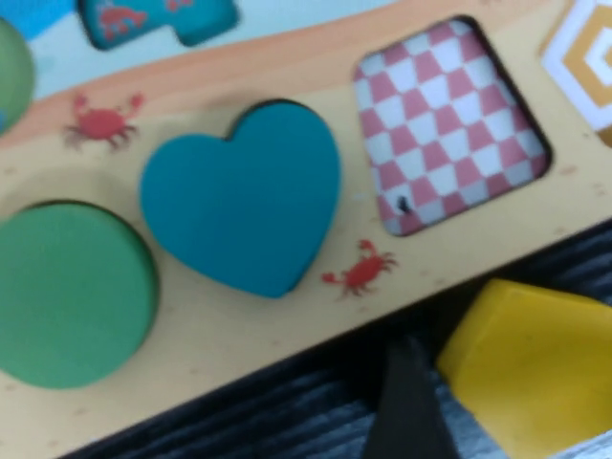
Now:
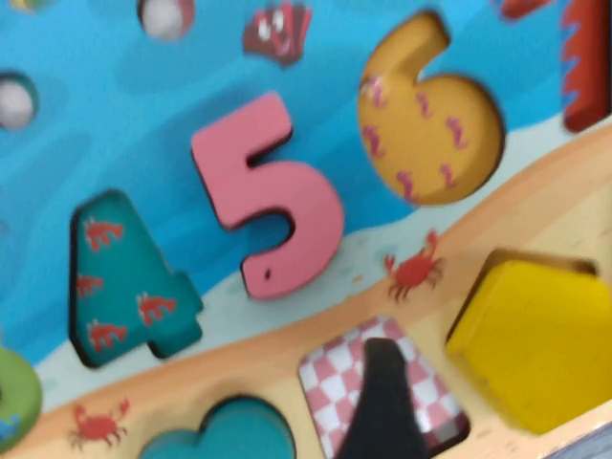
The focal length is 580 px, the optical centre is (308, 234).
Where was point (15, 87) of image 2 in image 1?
out of view
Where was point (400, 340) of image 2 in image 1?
[475, 61]
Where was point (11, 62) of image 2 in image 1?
out of view
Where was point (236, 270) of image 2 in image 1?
out of view
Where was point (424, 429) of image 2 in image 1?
[493, 170]
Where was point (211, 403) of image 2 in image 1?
[244, 106]
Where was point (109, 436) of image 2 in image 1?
[114, 136]
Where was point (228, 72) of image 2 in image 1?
out of view
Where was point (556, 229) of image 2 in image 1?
out of view
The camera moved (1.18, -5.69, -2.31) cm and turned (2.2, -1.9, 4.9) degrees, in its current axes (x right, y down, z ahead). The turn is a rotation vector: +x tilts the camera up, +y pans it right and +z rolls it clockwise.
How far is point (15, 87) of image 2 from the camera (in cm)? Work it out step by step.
Same point in image 1: out of view, so can't triangulate
Depth by eye: about 12.5 cm
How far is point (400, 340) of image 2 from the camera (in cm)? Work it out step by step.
Same point in image 1: (475, 61)
Lens distortion: small
Without the rotation = (475, 61) rotated by (-2.2, 1.9, -4.9) degrees = (480, 69)
Shift in y = 69 - 340 = -271 px
Pixels from centre = 69 - 234 = -165 px
Depth = (focal length * move down - pixels from centre * move ahead) / shift = (580 * (-5.69) - (-165) * (-2.31)) / (-271) = (-3300.2 - 381.15) / (-271) = -3681.35 / (-271) = 13.6 cm
